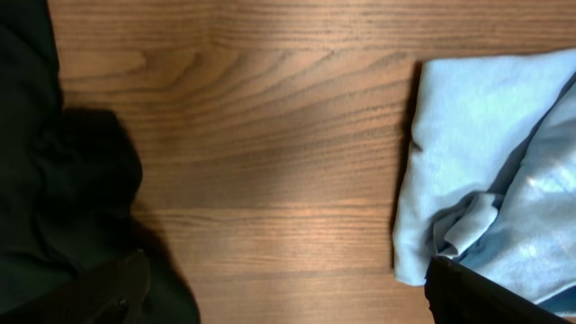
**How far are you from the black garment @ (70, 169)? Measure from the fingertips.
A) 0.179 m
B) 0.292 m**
A

